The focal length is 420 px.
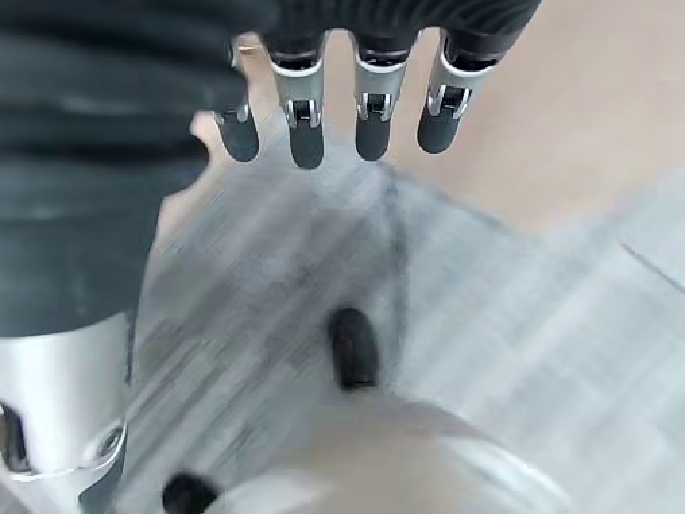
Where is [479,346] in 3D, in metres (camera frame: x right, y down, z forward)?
(0.193, 0.127, 0.639)

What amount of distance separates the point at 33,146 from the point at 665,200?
781 mm

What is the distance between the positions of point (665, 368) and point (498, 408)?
0.231 m

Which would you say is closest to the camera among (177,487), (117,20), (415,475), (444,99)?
(117,20)

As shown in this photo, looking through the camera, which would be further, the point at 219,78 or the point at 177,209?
the point at 177,209

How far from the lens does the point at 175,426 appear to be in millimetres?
621

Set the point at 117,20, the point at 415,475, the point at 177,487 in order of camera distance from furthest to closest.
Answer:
the point at 177,487 → the point at 415,475 → the point at 117,20

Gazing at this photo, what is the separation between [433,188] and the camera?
65.2 centimetres

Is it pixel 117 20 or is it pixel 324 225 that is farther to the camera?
pixel 324 225

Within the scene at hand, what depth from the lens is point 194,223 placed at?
641mm

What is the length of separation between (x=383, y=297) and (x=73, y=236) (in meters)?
0.597

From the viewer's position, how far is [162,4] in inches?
1.97

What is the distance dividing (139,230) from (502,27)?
80 millimetres

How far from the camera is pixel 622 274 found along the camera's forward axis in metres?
0.649

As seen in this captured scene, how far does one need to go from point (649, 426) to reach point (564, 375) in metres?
0.128

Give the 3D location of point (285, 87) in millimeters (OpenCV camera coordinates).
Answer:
(-19, -56, 139)

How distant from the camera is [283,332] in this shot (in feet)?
2.081

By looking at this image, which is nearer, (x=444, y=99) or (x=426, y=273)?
(x=444, y=99)

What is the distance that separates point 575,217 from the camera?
2.142 feet

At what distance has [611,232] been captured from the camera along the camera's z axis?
2.137ft

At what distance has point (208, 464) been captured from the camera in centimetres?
62.0

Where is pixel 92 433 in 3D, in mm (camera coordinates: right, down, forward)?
(-50, 35, 80)

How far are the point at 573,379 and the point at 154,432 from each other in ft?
2.003
